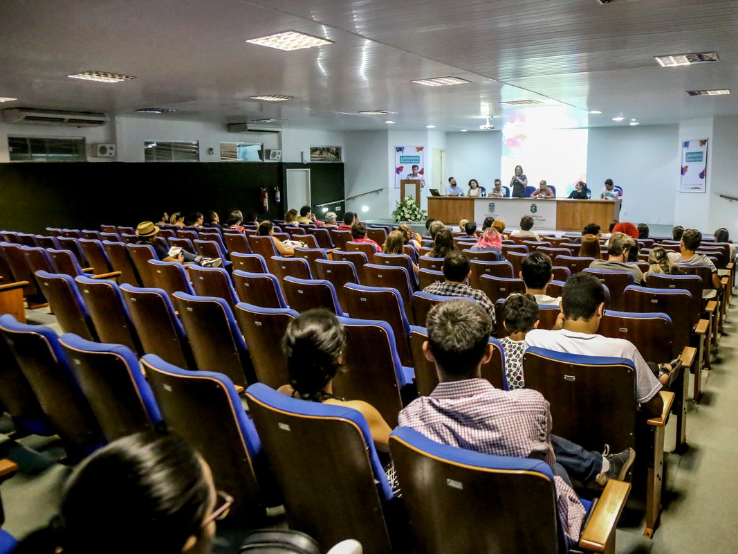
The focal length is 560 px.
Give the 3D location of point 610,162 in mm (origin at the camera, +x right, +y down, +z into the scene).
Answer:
(7597, -3600, 17571)

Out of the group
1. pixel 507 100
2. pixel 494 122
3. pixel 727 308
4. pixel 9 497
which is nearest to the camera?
pixel 9 497

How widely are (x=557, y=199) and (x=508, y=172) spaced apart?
5.00 metres

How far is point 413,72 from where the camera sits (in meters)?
7.42

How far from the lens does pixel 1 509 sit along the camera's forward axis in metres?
2.02

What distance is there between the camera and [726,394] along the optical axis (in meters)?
4.50

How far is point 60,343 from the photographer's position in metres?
2.52

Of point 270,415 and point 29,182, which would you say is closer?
point 270,415

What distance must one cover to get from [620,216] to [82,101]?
15.1 m

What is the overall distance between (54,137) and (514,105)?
9862 mm

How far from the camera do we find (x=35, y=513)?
2525 millimetres

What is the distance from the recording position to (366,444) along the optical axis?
5.45ft

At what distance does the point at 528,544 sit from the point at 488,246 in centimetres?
579

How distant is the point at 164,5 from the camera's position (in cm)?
438

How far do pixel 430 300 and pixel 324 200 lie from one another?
1572 centimetres

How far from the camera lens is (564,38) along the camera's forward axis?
18.1ft

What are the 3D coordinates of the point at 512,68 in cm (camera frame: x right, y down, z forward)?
(184, -267, 720)

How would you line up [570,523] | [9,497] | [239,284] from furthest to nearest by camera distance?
[239,284], [9,497], [570,523]

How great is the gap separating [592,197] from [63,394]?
17.9 metres

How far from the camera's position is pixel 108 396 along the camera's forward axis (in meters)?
2.34

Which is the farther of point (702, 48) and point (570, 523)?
point (702, 48)

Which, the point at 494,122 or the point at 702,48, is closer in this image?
the point at 702,48

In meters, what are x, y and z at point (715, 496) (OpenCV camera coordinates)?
(1.84, 1.16, 2.96)
